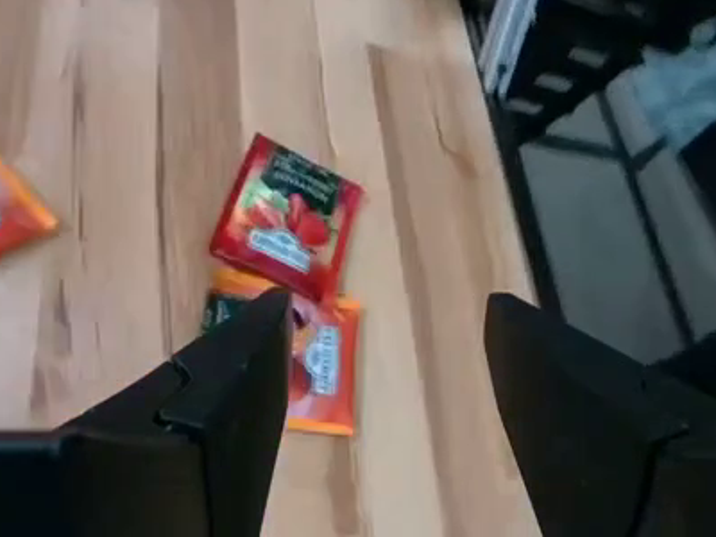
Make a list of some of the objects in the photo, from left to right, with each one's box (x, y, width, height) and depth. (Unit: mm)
orange tea packet: [202, 267, 160, 168], 265 mm
red tea packet: [209, 134, 154, 167], 293 mm

